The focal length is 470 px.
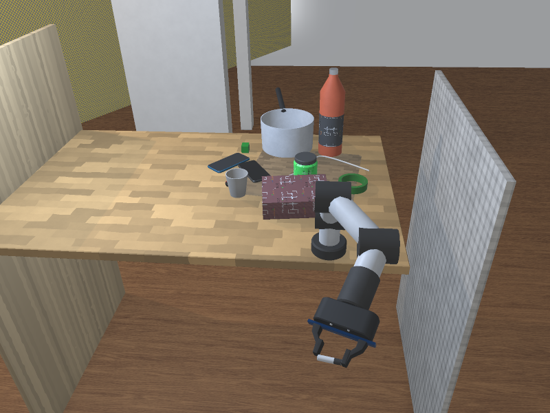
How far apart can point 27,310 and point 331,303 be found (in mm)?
1268

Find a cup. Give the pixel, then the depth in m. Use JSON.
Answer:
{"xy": [236, 182], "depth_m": 1.453}

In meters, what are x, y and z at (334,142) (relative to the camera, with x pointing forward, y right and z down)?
(1.693, 0.215, -0.233)

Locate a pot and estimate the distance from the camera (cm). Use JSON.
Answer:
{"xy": [287, 138], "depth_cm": 168.0}

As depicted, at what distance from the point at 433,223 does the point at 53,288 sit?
4.771 ft

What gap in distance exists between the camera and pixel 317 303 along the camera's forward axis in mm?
2407

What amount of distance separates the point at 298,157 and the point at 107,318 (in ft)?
4.552

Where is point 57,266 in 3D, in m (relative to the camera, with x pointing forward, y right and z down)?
(1.834, -0.853, 0.236)

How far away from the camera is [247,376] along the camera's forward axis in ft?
6.691

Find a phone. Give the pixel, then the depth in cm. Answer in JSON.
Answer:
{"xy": [228, 162], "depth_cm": 168.3}

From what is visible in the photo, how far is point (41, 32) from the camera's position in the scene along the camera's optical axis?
1.678m

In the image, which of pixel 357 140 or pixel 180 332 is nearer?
pixel 357 140

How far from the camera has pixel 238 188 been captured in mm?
1470

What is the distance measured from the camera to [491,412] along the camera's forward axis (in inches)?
73.78

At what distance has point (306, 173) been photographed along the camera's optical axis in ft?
4.931

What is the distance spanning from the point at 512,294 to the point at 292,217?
5.351 feet

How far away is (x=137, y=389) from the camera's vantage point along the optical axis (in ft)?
6.555

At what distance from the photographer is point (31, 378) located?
1.688 metres

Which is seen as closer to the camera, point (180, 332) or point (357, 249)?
point (357, 249)
